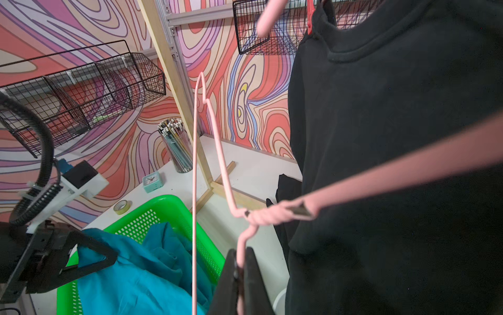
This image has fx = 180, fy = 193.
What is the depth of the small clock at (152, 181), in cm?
61.6
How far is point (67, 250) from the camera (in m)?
0.228
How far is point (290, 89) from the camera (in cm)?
35.3
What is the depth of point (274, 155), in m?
0.716
